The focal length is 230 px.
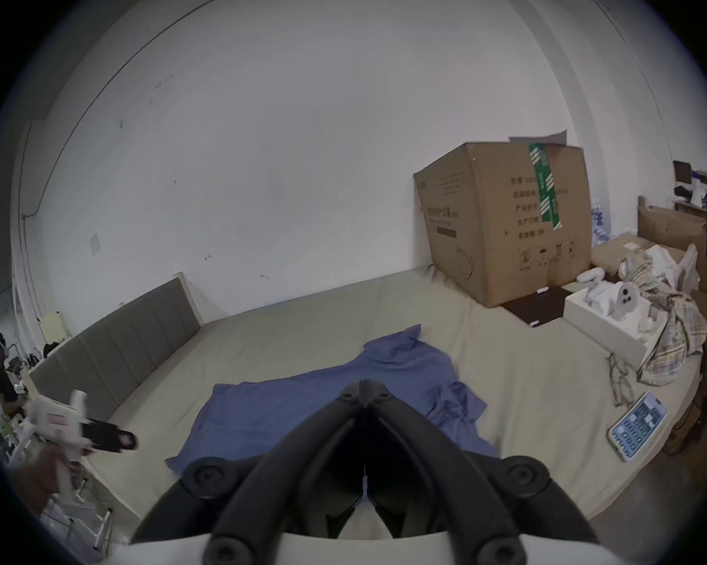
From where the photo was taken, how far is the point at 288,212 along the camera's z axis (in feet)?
3.70

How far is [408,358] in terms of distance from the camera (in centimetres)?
50.0

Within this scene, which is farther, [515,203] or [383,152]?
[383,152]

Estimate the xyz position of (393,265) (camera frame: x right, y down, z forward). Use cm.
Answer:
(21.7, -9.1, 121.1)

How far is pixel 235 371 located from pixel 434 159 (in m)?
1.31

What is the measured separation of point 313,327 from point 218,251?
81.9cm

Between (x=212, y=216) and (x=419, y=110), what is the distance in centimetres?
129.5

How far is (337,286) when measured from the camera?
1248 millimetres

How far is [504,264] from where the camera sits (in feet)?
1.88

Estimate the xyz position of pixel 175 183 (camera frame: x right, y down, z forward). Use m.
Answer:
(-1.117, -0.627, 1.047)

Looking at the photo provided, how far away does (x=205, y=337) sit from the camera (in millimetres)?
1037

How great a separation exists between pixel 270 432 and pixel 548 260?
0.91 metres

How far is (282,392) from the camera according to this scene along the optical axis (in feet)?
1.63

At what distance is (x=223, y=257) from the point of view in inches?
47.06

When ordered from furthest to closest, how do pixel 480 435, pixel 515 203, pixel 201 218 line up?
pixel 201 218, pixel 515 203, pixel 480 435

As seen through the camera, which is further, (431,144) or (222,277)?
(222,277)

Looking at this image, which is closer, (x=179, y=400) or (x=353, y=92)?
(x=179, y=400)

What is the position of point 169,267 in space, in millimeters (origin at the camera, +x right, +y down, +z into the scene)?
(-1241, -112, 1206)

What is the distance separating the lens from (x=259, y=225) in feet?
3.76

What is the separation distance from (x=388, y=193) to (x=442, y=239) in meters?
0.38

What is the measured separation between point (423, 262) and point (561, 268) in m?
0.72

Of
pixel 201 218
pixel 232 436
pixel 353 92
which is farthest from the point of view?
pixel 201 218

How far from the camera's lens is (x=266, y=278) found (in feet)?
4.05
